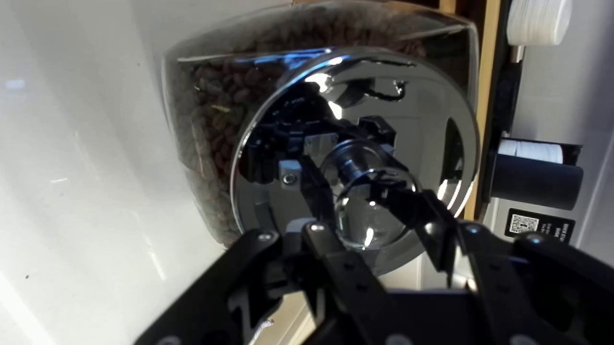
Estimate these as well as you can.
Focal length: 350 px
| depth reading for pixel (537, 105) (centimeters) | 40.9 |
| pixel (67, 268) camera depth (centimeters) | 21.6 |
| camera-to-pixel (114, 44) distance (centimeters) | 21.8 |
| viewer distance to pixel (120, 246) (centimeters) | 24.4 |
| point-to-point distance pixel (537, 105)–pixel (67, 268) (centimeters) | 47.7 |
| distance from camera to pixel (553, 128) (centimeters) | 41.4 |
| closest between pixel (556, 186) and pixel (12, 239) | pixel (12, 239) |
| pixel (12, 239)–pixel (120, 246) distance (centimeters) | 6.3 |
